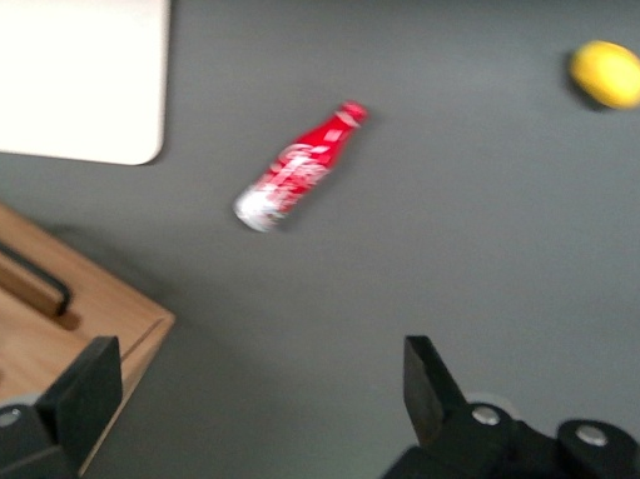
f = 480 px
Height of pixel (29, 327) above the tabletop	19.1 centimetres.
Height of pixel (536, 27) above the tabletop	0.0 centimetres.
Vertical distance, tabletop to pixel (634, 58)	2.8 centimetres.
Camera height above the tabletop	61.2 centimetres.
